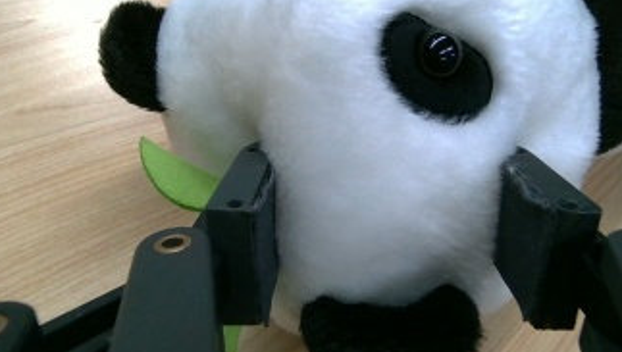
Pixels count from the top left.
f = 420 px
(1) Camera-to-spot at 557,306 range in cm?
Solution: 6.5
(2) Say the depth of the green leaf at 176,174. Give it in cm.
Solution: 12.3
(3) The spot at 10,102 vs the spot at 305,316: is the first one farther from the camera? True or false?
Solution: true
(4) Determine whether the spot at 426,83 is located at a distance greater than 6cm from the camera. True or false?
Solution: true
